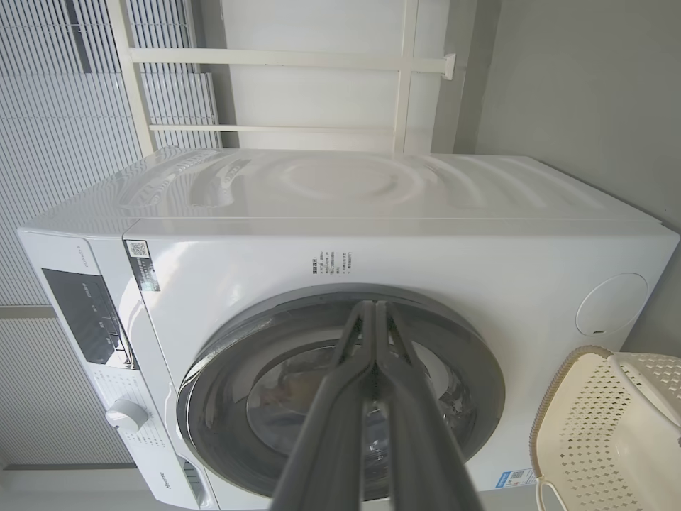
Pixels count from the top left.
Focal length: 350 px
Which is nearest the camera out of point 506,152 and point 672,246?
Answer: point 672,246
As seen in the photo, which lies farther from the camera: point 644,143 or point 111,465?
Answer: point 111,465
depth of point 153,217
(in centimeters)
Answer: around 41.2 centimeters
Tell me the distance from the camera to point 20,51. (in centimeters)
Answer: around 106.0 centimeters
What's the camera's distance to point 389,53 (centimeters)?
Answer: around 101.1 centimeters
Any idea how far point 506,152 is from point 111,465 (centimeters)?
Answer: around 269.4 centimeters
